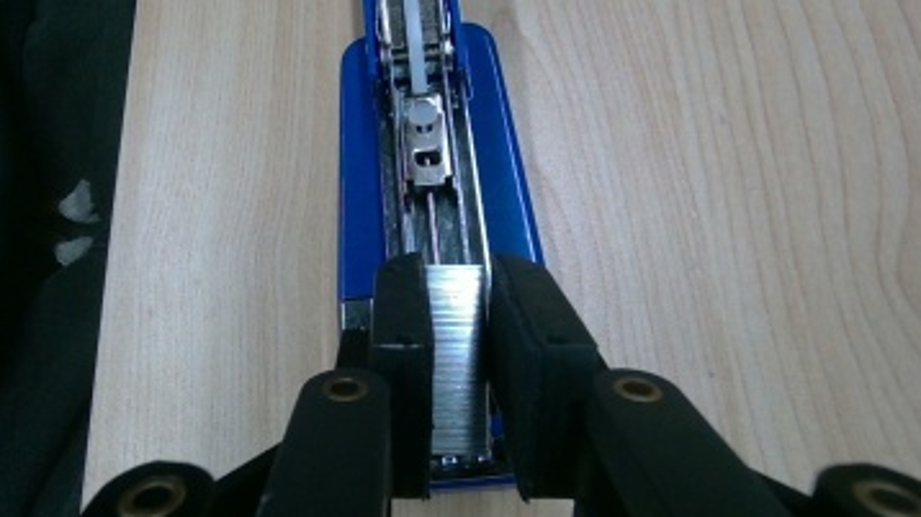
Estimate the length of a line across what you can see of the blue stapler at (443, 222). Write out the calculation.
Real size ≈ 5.3 cm
Edges: (340, 222), (533, 222)
Size in the image = 533 - 340 = 193 px
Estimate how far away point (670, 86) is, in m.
0.170
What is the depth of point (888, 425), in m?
0.138
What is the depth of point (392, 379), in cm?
7.6
